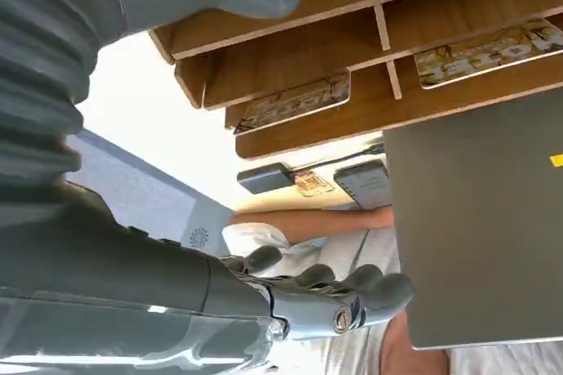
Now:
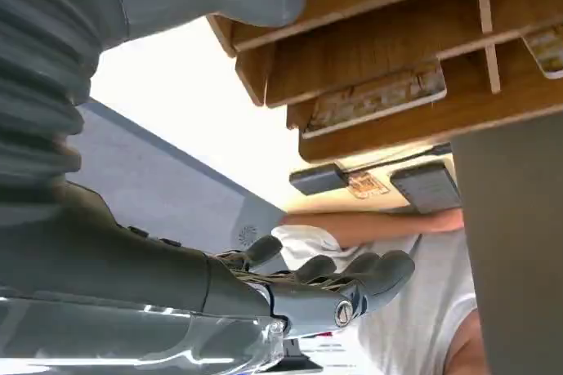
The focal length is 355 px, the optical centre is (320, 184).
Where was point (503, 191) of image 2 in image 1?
[426, 185]
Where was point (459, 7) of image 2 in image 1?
[367, 28]
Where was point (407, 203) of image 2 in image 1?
[351, 200]
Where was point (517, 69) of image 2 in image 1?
[416, 81]
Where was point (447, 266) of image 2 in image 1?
[389, 258]
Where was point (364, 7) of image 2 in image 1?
[285, 26]
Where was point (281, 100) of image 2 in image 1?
[218, 104]
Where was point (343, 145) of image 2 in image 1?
[274, 145]
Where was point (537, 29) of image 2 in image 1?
[425, 49]
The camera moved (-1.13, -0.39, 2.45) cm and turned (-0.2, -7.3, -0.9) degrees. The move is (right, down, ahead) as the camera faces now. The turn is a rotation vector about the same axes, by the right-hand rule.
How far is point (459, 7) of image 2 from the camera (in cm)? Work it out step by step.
In image 1: (367, 28)
Lens distortion: small
Without the rotation = (367, 28) rotated by (0.2, 7.3, 0.9) degrees = (417, 24)
Parallax in x = 417 − 459 = -42 px
Pixels from centre = 417 − 320 = 97 px
Depth = (focal length × move right − pixels from centre × move ahead) / parallax = (355 × (-1.13) − 97 × 2.45) / (-42) = (-401.15 − 237.65) / (-42) = -638.8 / (-42) = 15.2 cm
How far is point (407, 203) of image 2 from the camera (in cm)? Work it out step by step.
In image 1: (351, 200)
Lens distortion: small
Without the rotation = (351, 200) rotated by (0.2, 7.3, 0.9) degrees = (397, 200)
Parallax in x = 397 − 407 = -10 px
Pixels from centre = 397 − 320 = 77 px
Depth = (focal length × move right − pixels from centre × move ahead) / parallax = (355 × (-1.13) − 77 × 2.45) / (-10) = (-401.15 − 188.65) / (-10) = -589.8 / (-10) = 59.0 cm
